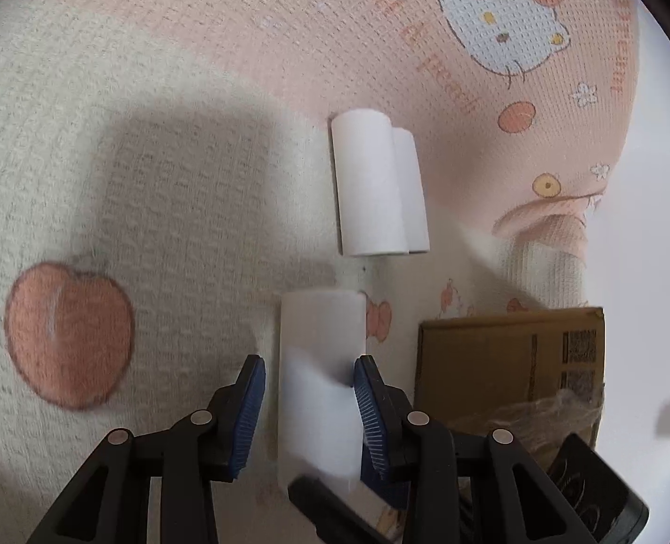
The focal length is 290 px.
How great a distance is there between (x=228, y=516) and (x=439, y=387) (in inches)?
8.92

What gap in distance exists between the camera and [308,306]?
0.441ft

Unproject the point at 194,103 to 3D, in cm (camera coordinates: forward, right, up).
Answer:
(11.7, -7.0, 8.8)

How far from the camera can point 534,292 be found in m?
0.458

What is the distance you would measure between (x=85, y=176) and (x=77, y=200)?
0.034ft

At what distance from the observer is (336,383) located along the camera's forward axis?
4.78 inches

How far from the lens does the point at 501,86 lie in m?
0.249

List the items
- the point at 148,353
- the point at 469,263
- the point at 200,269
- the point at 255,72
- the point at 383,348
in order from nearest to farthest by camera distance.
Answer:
the point at 148,353 < the point at 200,269 < the point at 255,72 < the point at 383,348 < the point at 469,263

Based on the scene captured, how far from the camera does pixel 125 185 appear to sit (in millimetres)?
92

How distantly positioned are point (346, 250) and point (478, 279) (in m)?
0.413

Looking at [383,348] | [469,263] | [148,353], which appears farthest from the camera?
[469,263]

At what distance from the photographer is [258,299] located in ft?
0.466

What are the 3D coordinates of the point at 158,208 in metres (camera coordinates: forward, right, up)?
(0.104, -0.074, 0.028)

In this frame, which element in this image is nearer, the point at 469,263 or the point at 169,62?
the point at 169,62

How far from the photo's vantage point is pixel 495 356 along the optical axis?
23.2 centimetres

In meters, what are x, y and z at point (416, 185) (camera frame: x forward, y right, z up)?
(0.217, 0.066, 0.069)

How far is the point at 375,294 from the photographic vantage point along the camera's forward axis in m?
0.229

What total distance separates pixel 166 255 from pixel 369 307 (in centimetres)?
15.4

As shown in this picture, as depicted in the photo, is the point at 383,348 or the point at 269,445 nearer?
the point at 269,445

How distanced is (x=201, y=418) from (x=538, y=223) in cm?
61.5

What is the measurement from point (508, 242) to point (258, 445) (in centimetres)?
57.0

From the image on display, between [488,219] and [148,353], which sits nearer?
[148,353]

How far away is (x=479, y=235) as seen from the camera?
503 millimetres
